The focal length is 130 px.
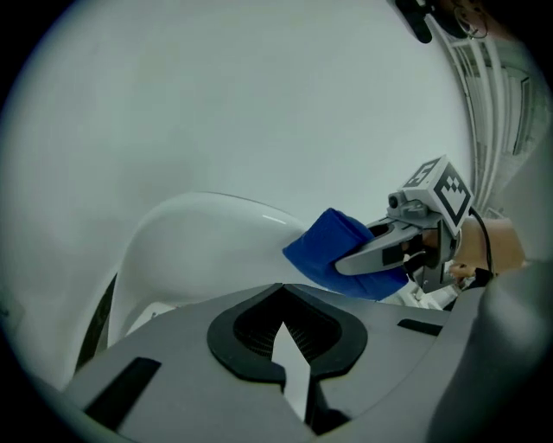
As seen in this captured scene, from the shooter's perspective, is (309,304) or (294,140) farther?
(294,140)

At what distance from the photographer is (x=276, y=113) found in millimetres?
387

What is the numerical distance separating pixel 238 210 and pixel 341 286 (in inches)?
7.54

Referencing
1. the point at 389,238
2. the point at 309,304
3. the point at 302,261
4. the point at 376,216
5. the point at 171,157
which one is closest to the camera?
the point at 309,304

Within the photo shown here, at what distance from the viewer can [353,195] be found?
63.1 cm

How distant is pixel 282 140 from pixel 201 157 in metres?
0.306

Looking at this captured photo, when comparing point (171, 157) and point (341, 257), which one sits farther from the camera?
point (171, 157)

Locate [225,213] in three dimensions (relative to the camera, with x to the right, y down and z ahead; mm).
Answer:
(-84, -12, 202)

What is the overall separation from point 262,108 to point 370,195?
27.20 inches

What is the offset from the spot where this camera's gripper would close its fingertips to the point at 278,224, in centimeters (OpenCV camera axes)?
(-0.7, -4.7, 11.8)

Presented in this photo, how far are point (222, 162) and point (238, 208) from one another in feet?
1.103

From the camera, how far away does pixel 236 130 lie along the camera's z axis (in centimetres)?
39.2

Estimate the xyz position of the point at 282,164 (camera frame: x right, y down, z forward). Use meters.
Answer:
(0.016, -0.221, 0.489)

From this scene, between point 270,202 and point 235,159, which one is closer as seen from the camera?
point 235,159

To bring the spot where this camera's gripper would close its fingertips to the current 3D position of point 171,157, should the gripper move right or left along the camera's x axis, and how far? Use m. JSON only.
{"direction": "left", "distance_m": 0.404}

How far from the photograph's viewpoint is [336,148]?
0.491m

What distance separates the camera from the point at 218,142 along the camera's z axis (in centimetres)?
39.9

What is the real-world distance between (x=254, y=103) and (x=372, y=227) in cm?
50.7

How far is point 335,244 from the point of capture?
137mm

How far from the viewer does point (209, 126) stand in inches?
14.32

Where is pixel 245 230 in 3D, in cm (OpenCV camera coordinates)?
(-5.5, 1.7, 21.7)

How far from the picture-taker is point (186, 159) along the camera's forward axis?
397 mm

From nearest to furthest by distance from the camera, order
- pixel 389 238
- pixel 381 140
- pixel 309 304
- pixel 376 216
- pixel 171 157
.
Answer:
1. pixel 309 304
2. pixel 389 238
3. pixel 171 157
4. pixel 381 140
5. pixel 376 216

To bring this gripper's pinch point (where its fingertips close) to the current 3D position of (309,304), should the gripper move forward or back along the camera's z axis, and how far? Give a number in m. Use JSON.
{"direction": "back", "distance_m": 0.038}

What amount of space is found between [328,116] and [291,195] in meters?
0.364

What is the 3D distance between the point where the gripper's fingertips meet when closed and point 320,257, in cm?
5.7

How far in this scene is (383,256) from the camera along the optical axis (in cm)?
11.2
